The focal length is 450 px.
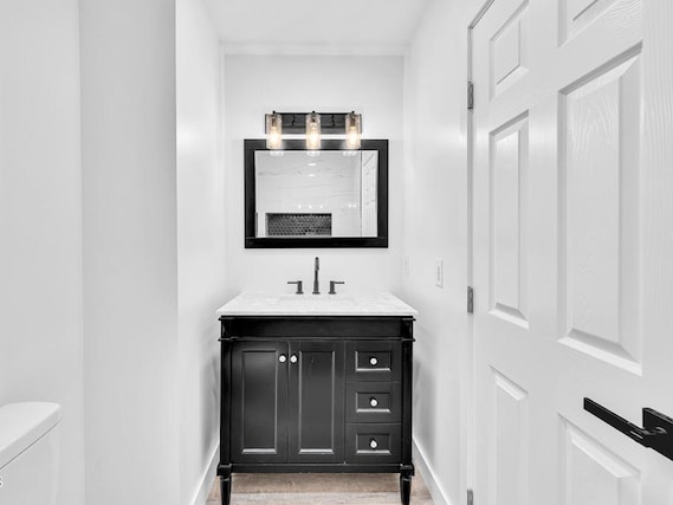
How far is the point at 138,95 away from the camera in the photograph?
1.73 meters

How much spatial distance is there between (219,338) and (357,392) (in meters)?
0.75

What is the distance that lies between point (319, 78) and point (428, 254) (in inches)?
55.1

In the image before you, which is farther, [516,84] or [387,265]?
[387,265]

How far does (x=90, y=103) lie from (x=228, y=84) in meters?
1.24

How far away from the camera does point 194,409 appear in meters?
2.06

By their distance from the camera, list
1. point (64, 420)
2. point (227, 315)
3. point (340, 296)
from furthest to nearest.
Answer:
point (340, 296) > point (227, 315) > point (64, 420)

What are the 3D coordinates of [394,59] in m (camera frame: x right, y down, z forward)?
(0.37, -1.24, 2.88)

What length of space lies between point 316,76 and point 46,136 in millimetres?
2058

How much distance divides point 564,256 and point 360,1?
1803 mm

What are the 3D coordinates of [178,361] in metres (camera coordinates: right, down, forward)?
(-0.64, 0.44, 1.79)

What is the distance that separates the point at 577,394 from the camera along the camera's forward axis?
3.36ft

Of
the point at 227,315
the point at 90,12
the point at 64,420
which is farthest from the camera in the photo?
the point at 227,315

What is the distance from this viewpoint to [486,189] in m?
1.52

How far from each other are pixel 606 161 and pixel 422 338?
169cm

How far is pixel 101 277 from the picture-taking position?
1738mm

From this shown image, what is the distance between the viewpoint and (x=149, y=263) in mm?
1758

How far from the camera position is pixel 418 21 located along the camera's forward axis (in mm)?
2490

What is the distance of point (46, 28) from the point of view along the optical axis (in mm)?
1058

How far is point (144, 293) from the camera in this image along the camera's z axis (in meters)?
1.75

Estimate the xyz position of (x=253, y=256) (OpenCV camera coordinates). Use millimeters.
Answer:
(-529, 23, 2855)

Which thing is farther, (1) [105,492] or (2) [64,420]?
(1) [105,492]

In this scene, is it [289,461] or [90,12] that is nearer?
[90,12]
